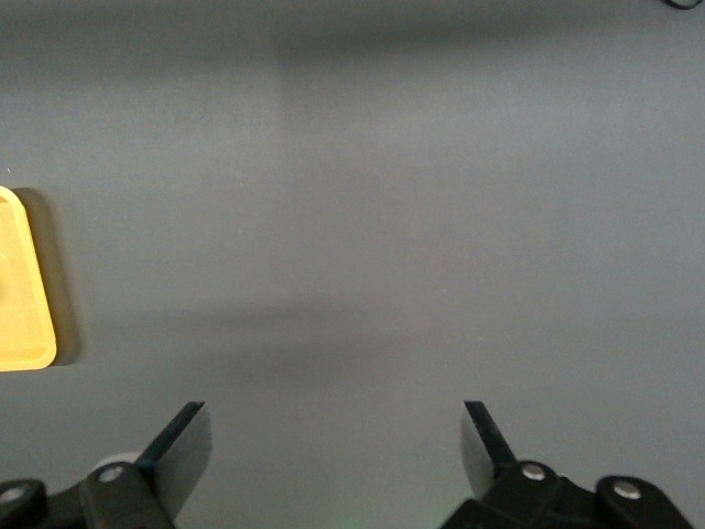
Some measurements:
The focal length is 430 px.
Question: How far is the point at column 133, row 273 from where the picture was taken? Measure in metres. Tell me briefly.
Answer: Looks like 0.60 m.

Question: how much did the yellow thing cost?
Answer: The photo doesn't show what it cost, so I can't tell.

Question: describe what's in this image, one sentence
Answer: A plain grey surface with a yellow tray-like object partly in view at the left edge, two black gripper fingers at the bottom, and a bit of something thin and black in the top right corner.

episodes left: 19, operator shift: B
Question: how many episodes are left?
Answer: There are 19 episodes left.

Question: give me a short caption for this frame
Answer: Open gripper over a mostly bare grey surface

